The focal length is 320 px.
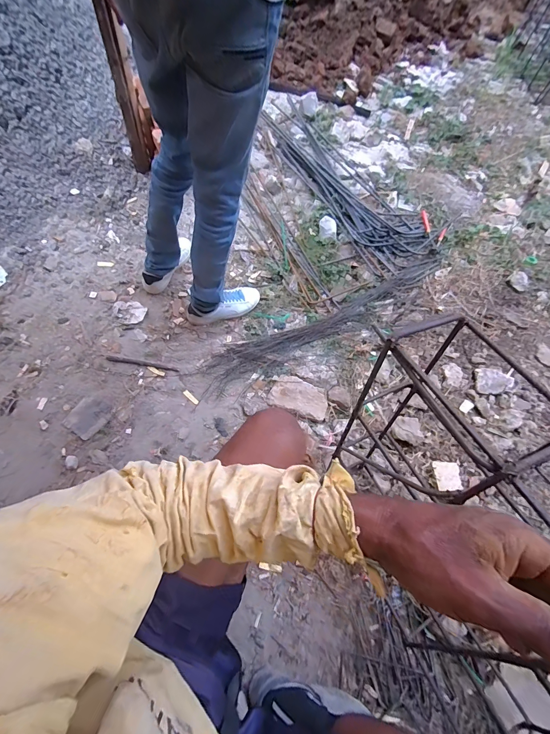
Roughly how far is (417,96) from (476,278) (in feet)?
4.161

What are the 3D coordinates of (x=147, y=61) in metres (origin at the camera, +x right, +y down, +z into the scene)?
(-0.226, -0.541, 0.567)

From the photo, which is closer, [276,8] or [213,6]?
[213,6]

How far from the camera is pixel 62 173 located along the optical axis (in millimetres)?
1341

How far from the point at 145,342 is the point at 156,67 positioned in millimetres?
677

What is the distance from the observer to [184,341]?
1054 mm

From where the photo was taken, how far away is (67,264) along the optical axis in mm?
1127

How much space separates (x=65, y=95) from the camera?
1493 millimetres

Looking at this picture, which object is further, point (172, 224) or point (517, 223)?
point (517, 223)

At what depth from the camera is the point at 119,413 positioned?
2.988 feet

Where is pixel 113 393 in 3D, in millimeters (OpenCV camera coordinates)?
(-474, 78, 938)

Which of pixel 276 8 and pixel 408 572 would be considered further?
pixel 276 8

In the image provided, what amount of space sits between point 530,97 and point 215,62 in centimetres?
227.2

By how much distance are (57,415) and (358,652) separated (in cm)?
96.1

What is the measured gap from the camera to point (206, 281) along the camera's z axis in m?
0.892

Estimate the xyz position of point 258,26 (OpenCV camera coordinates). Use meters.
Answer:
(-0.023, -0.476, 0.448)

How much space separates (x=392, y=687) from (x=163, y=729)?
2.302 ft

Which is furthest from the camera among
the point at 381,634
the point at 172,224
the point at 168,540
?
the point at 172,224

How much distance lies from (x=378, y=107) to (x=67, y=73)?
156.8 cm

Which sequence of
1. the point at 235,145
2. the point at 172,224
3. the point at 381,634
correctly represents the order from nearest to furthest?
1. the point at 235,145
2. the point at 381,634
3. the point at 172,224

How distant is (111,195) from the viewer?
1.312 metres

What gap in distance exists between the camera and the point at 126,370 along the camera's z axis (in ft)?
3.208

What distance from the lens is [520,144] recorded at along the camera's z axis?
1.554 meters
